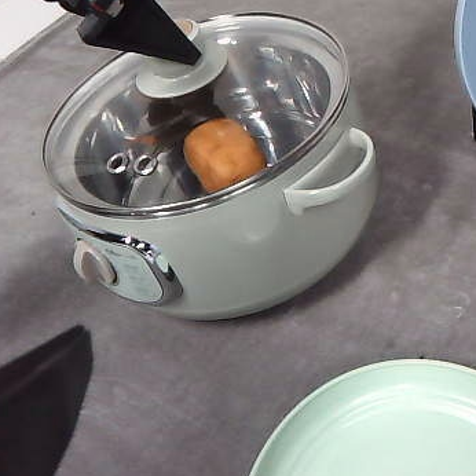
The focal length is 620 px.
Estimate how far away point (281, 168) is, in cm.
40.2
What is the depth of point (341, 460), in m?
0.385
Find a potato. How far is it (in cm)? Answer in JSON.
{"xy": [223, 154], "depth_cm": 48.6}
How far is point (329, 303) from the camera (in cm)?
48.2
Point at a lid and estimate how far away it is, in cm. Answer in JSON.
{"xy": [227, 107], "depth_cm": 55.6}
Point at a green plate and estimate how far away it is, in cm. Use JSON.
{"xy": [405, 451], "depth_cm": 38.0}
